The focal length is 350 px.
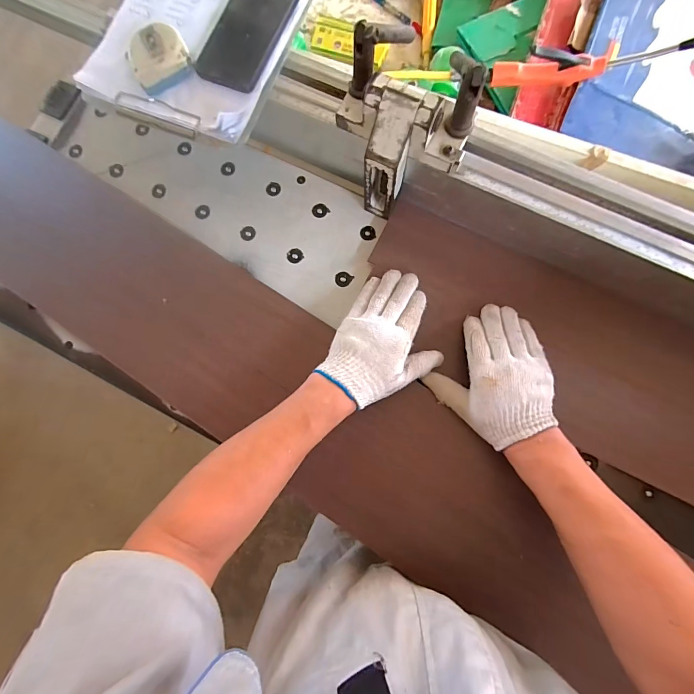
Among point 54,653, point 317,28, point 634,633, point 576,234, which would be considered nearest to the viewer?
point 54,653

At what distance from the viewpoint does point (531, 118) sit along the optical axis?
53.2 centimetres

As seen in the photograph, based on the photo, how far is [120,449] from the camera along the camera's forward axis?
60.03 inches

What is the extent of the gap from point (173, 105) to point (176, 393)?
361 millimetres

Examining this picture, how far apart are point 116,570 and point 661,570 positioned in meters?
0.431

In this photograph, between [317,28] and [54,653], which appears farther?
[317,28]

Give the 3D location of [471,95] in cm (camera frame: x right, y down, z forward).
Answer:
(12.2, -24.8, 34.8)

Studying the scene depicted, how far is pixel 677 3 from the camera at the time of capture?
1.813 ft

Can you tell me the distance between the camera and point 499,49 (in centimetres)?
56.9

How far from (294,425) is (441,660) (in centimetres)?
22.4

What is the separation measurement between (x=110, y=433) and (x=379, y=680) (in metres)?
1.682

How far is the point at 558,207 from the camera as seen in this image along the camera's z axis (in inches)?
15.69

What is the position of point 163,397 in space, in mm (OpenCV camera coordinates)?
(-248, 68, 476)

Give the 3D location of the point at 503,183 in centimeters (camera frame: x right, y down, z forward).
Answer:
(17.8, -18.6, 40.4)

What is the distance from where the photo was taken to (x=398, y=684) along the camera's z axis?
24.3 cm

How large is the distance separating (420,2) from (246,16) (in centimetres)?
39.0

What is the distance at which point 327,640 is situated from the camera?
0.299 metres

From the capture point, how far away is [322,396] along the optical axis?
0.384m

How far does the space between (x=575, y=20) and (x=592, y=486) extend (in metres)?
0.677

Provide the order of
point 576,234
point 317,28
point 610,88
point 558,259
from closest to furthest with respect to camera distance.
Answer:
point 576,234 → point 558,259 → point 610,88 → point 317,28

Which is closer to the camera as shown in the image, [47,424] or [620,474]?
[620,474]

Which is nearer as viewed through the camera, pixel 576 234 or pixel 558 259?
pixel 576 234

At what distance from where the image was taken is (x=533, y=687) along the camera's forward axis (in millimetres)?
296
